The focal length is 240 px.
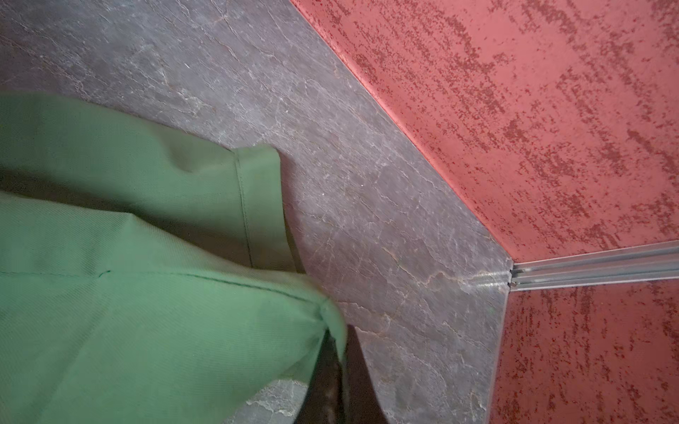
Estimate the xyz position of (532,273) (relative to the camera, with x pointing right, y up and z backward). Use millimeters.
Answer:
(364, -114, -441)

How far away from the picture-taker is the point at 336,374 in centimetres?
7.1

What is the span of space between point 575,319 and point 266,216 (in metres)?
0.483

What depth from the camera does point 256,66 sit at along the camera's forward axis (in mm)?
305

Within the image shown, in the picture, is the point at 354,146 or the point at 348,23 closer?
the point at 354,146

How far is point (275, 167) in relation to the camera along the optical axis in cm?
25.5

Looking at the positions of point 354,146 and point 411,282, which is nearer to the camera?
point 411,282

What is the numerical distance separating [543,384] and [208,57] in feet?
1.984

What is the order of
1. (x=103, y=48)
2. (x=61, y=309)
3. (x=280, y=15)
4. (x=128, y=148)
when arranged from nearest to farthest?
1. (x=61, y=309)
2. (x=128, y=148)
3. (x=103, y=48)
4. (x=280, y=15)

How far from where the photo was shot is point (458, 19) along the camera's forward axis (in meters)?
0.297

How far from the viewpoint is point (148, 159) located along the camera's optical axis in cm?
20.4

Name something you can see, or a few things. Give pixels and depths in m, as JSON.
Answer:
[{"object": "green skirt", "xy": [147, 312], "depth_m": 0.154}, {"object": "corner post", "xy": [588, 271], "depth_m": 0.378}]

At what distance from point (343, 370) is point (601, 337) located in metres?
0.464

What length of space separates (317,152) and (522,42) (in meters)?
0.270

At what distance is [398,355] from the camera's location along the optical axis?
0.267m

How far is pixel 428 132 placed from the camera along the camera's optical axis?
0.410 meters

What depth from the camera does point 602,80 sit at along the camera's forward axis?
26.2 cm

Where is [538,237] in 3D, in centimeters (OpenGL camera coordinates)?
(35.6, -5.0, -41.7)
